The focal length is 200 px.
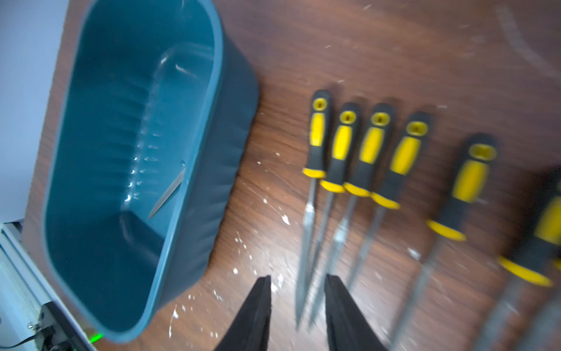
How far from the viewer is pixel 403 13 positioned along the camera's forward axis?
14.8 centimetres

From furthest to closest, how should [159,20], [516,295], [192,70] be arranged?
[192,70] → [159,20] → [516,295]

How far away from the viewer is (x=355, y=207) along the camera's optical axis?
0.15m

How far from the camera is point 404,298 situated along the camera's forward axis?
0.458ft

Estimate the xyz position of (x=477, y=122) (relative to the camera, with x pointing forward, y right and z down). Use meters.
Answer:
(0.129, 0.125, -0.034)

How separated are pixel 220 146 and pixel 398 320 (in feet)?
0.58

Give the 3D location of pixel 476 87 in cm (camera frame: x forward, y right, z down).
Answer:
(13.0, 12.6, -5.6)

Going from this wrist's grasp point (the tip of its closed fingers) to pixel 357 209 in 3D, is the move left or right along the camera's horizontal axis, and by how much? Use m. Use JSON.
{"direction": "right", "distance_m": 0.050}

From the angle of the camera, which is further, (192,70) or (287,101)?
(192,70)

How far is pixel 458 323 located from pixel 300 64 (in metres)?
0.21

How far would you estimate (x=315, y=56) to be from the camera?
0.17m

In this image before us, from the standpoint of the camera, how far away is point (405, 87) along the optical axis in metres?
0.14

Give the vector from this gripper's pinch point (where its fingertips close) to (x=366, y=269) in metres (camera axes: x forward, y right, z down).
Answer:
(0.055, 0.055, 0.014)

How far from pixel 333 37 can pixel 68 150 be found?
267 millimetres

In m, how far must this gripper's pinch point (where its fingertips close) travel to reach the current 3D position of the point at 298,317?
0.09

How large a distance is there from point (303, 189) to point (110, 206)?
0.770 ft

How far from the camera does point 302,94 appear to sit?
0.566ft

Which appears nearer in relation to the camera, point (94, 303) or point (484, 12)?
point (484, 12)

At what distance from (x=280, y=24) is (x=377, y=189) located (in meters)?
0.16

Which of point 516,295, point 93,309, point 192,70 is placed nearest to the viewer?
point 516,295

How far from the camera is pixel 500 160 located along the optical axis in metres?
0.12

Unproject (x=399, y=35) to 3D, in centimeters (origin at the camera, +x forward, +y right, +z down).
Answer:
(14.8, 8.4, -10.0)

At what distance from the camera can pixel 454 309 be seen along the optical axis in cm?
13.0

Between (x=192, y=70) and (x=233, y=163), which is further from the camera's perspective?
(x=192, y=70)

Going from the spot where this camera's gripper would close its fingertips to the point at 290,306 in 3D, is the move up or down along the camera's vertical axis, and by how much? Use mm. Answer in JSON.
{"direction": "down", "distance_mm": 53}

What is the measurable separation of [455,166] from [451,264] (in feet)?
0.20

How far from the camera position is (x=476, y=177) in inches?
4.73
